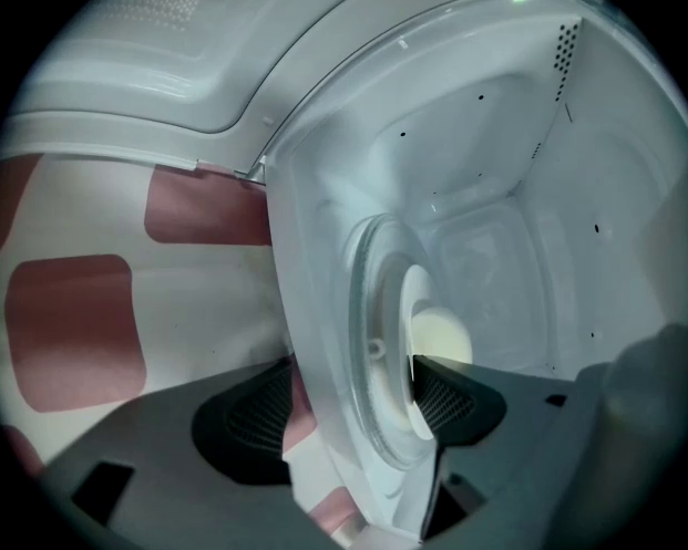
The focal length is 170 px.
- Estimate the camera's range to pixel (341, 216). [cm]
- Approximately 10.3cm.
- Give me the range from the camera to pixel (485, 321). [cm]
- Approximately 21.7cm.
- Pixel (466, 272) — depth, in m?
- Approximately 0.237m.
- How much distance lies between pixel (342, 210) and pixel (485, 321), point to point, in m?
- Approximately 0.283m.
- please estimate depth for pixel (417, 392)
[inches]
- Approximately 3.0in.
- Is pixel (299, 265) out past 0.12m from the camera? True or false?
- False.
